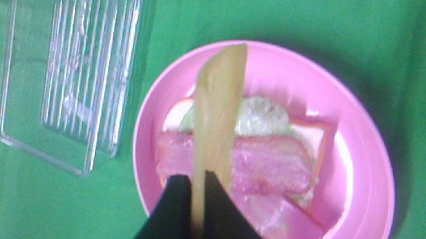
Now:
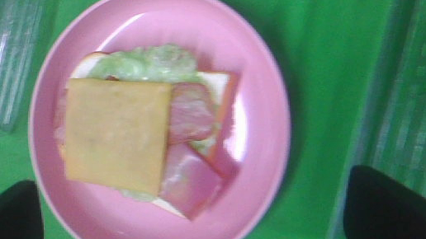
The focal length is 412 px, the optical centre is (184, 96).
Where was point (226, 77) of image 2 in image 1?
[321, 131]
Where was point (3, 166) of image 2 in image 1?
[111, 187]
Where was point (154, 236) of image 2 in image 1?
out of view
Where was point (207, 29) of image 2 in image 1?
[298, 77]
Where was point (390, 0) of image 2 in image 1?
out of view
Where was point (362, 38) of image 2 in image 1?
out of view
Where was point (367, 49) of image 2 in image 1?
out of view
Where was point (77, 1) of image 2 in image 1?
[167, 42]
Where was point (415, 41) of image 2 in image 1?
out of view
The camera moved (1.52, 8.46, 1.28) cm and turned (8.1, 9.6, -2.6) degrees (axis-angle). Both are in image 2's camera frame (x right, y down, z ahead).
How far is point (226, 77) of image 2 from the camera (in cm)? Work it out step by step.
Same point in image 1: (321, 131)
Lens distortion: small
With the camera's turn undone = (321, 131) rotated by (-8.1, -9.6, 2.6) degrees = (247, 193)
Parallax in y = 193 − 77 = 116 px
Pixels from centre = 193 − 96 = 97 px
Depth = (focal length × move down − pixels from centre × move ahead) / parallax = (412 × 8.46 − 97 × 1.28) / 116 = (3485.52 − 124.16) / 116 = 3361.36 / 116 = 29.0 cm
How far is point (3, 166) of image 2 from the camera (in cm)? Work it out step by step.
Same point in image 1: (111, 187)
Lens distortion: small
With the camera's turn undone = (111, 187) rotated by (-8.1, -9.6, 2.6) degrees = (26, 251)
Parallax in y = 251 − 166 = 85 px
Pixels from centre = 251 − 96 = 155 px
Depth = (focal length × move down − pixels from centre × move ahead) / parallax = (412 × 8.46 − 155 × 1.28) / 85 = (3485.52 − 198.4) / 85 = 3287.12 / 85 = 38.7 cm
